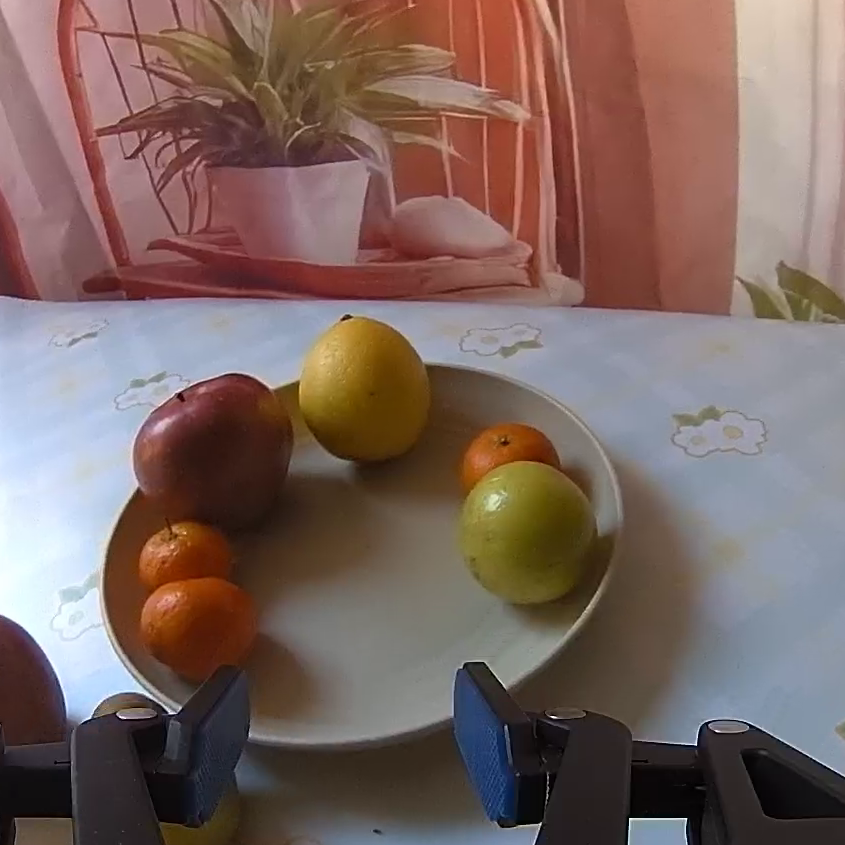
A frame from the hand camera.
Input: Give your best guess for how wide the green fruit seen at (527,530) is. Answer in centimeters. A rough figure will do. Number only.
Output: 4
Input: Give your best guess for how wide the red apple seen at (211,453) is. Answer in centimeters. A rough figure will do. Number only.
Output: 6
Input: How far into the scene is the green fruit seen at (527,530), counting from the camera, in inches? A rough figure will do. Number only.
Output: 9
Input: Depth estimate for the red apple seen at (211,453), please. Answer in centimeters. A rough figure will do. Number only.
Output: 27
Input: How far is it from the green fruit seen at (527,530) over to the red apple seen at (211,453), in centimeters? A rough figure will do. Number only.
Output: 12
